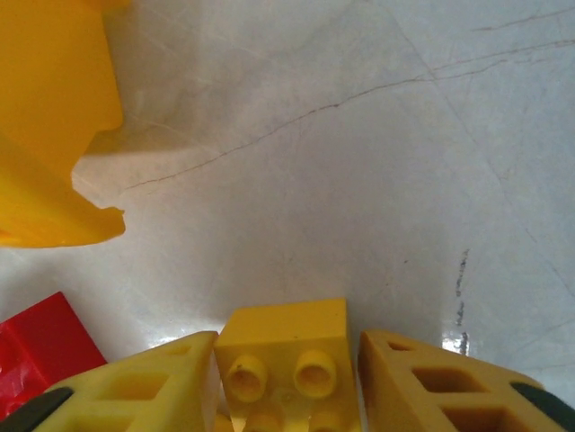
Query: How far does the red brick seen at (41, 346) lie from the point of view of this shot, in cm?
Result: 9.8cm, roughly.
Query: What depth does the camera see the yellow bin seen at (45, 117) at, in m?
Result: I'd say 0.064m.
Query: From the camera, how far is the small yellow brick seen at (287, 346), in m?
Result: That's 0.078m.
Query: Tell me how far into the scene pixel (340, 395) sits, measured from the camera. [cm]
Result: That's 7.9cm.
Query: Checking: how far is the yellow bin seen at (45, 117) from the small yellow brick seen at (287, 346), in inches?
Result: It's about 2.6in.
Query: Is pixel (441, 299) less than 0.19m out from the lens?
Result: yes
